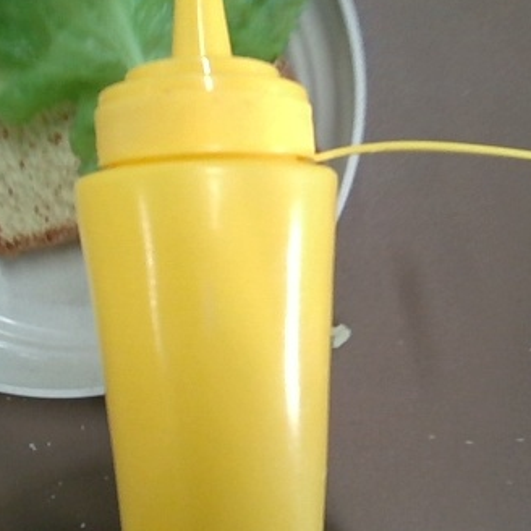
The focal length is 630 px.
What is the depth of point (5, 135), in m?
0.203
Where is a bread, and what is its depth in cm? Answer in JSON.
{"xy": [25, 164], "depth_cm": 20.5}
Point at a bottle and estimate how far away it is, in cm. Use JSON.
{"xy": [208, 208], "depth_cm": 8.7}
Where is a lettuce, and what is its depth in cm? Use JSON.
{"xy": [68, 5], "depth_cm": 17.4}
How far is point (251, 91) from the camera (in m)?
0.087
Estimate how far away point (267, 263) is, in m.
0.093
